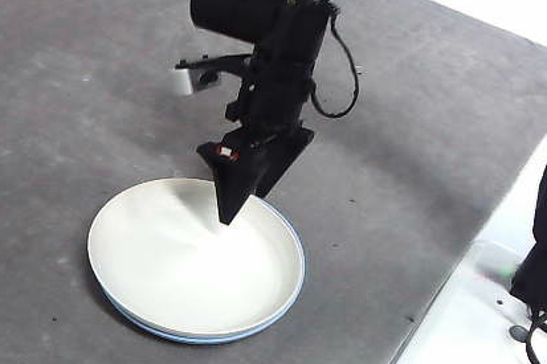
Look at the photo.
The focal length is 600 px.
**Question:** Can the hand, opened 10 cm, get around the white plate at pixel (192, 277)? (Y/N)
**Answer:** N.

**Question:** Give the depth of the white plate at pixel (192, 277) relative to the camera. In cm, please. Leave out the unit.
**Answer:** 57.2

